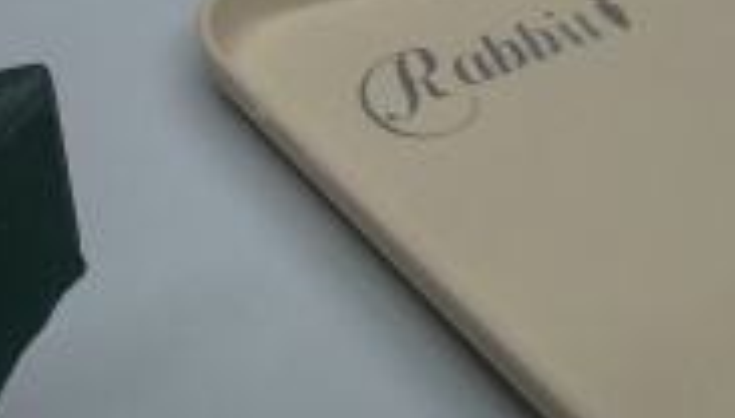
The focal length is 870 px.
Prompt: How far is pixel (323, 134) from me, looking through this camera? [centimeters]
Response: Estimated at 19.8 centimeters.

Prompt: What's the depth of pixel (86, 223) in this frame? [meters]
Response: About 0.174 meters.

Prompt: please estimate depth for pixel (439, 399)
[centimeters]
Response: 15.1 centimeters or so.

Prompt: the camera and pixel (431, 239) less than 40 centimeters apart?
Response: yep

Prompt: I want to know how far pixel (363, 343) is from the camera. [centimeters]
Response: It's 15.9 centimeters away.

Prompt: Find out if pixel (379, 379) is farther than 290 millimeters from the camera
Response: nope

